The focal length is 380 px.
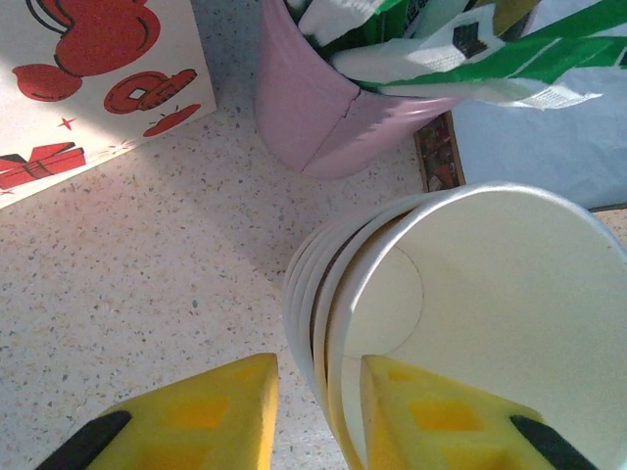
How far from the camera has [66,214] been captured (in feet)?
0.833

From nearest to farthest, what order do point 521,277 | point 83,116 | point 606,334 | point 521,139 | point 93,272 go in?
point 606,334
point 521,277
point 83,116
point 93,272
point 521,139

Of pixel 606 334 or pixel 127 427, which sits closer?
pixel 127 427

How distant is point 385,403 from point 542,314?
3.51 inches

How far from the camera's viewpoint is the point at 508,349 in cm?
14.0

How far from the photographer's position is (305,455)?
27.4 cm

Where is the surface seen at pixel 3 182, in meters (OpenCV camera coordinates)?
(-0.171, -0.029, 0.208)

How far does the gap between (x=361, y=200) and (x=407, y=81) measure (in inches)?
7.11

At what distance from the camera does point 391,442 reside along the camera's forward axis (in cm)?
6.0

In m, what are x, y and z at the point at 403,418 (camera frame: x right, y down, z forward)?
(0.015, 0.030, 0.062)

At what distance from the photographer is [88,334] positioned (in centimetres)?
25.3

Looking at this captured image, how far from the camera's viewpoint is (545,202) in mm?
99

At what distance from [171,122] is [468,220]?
202 millimetres

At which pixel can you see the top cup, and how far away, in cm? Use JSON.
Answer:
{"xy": [491, 314], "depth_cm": 15.2}

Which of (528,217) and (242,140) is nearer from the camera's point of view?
(528,217)

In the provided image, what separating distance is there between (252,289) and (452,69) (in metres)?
0.215

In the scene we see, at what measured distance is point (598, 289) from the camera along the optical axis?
0.109m

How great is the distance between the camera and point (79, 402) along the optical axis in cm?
25.1
